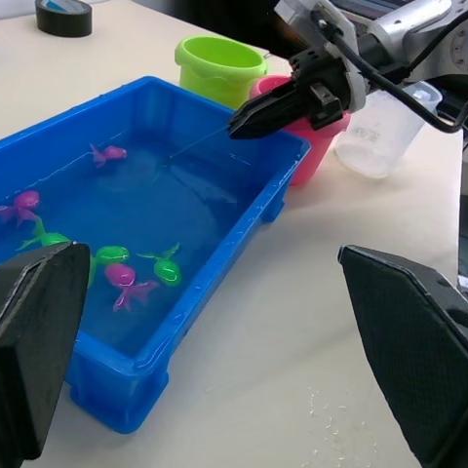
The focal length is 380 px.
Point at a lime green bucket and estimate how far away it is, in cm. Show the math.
Position in the image: (221, 68)
Edges: (175, 50), (252, 82)
Apparent span = √((252 − 175)² + (82 − 50)²) = 83 px
Physical span ≈ 9.5 cm
Distance from the camera = focal length × physical span / apparent span = 380 × 9.5 / 83 = 43.5 cm
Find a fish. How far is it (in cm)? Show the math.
Position in the image: (28, 199)
Edges: (2, 219), (39, 201)
Apparent span = √((39 − 2)² + (219 − 201)²) = 41 px
Physical span ≈ 2.9 cm
Distance from the camera = focal length × physical span / apparent span = 380 × 2.9 / 41 = 26.9 cm
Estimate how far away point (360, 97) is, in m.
0.296
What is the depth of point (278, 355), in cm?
26.9
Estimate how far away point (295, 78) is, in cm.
30.1
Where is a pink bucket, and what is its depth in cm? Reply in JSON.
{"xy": [321, 138], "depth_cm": 37.1}
